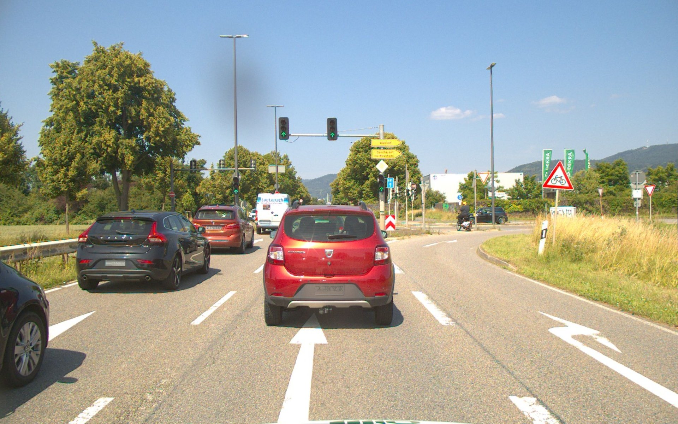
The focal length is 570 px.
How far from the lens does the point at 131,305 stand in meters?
9.04

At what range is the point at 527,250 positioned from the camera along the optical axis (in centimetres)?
1768

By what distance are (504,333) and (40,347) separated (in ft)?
16.8

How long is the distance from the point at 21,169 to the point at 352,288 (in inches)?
1310

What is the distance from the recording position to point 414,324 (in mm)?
7634

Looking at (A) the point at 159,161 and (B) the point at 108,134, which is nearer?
(B) the point at 108,134

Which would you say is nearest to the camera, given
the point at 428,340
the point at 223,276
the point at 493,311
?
the point at 428,340

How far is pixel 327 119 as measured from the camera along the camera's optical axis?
36979mm

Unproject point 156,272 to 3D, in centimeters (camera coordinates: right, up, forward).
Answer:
(-327, -107, 993)

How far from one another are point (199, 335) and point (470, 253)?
45.5 feet

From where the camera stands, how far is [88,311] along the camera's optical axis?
8.45 metres

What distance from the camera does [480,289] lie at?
10.9m

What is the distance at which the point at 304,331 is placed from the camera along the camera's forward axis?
724cm

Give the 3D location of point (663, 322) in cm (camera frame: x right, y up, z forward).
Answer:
(439, -149, 785)

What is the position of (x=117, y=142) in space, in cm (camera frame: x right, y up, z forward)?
(-2123, 589, 5320)

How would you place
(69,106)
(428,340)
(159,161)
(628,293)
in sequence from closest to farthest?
(428,340), (628,293), (69,106), (159,161)

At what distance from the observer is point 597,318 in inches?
319

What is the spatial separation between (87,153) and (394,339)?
51.2 metres

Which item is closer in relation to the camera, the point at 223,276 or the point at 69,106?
the point at 223,276

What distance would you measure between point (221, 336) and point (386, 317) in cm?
205

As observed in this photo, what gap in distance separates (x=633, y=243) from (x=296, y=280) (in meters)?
10.2

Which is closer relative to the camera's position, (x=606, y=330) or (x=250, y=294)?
(x=606, y=330)

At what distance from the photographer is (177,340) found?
666 cm
